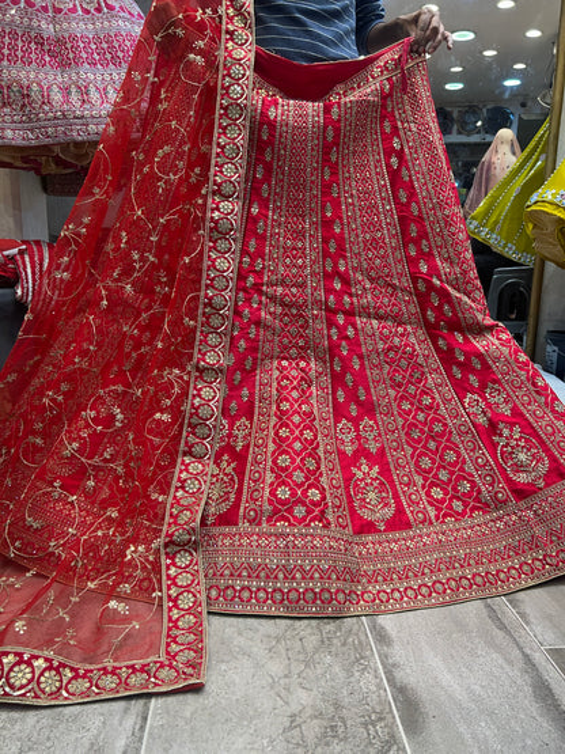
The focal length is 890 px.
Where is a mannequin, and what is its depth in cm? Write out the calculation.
Location: (492, 167)
Opposite edges: (465, 216), (512, 132)
Size in pixels = √((512 − 465)² + (216 − 132)²) = 96 px
Actual size ≈ 40.2 cm
Distance from the camera = focal length × actual size ÷ size in pixels = 890 × 40.2 ÷ 96 = 372.7 cm
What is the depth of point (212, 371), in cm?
214.6
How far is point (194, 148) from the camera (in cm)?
223.8
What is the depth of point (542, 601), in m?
2.011
